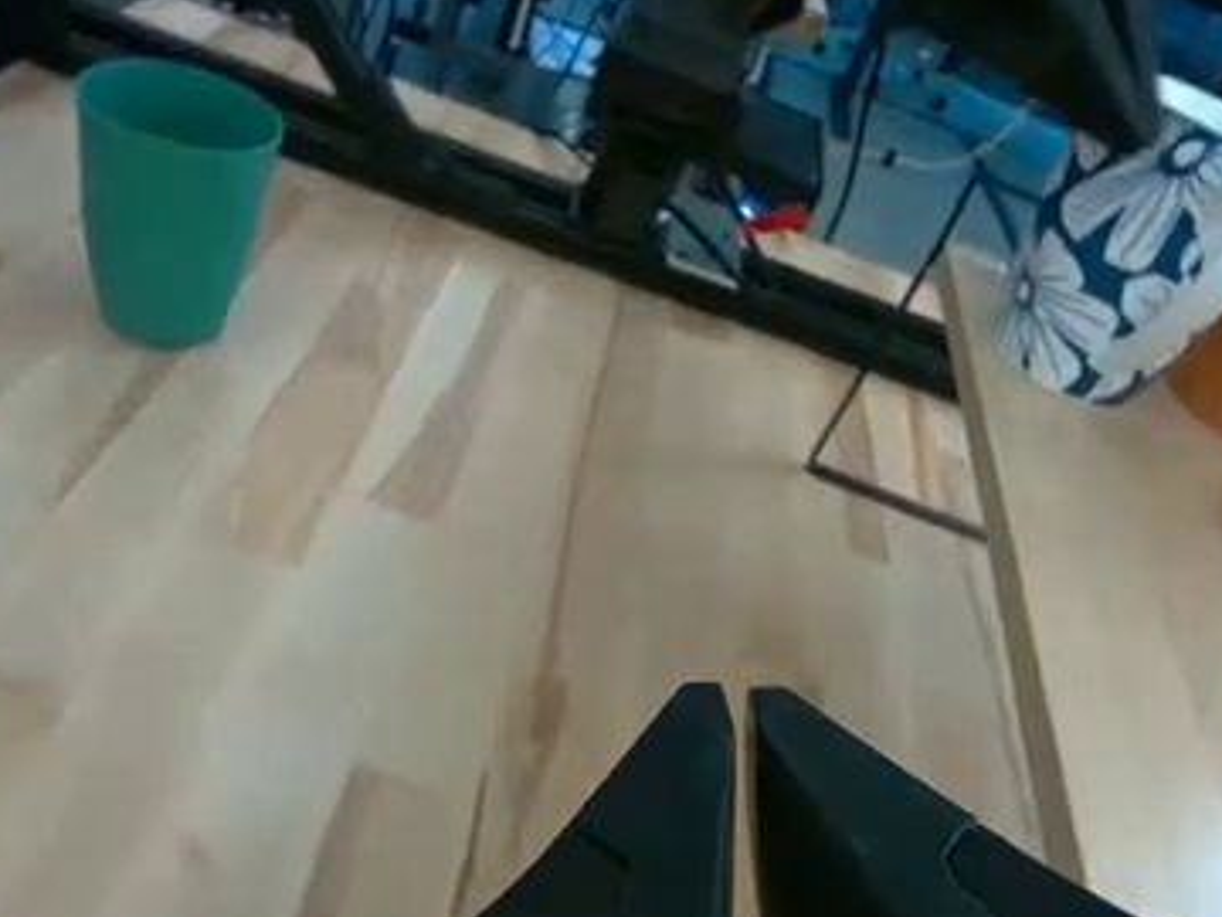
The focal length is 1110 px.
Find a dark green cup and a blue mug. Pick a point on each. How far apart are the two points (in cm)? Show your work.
Dark green cup: at (161, 253), depth ≈ 45.0 cm
Blue mug: at (1149, 236), depth ≈ 37.6 cm
Offset across the image ≈ 37.2 cm
Depth offset = 45.0 − 37.6 = 7.4 cm
Total distance = √(offset across the image² + depth offset²) = √(37.2² + 7.4²) = 37.9 cm
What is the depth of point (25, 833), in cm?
30.8
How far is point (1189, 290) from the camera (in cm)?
37.7
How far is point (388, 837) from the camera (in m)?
0.349
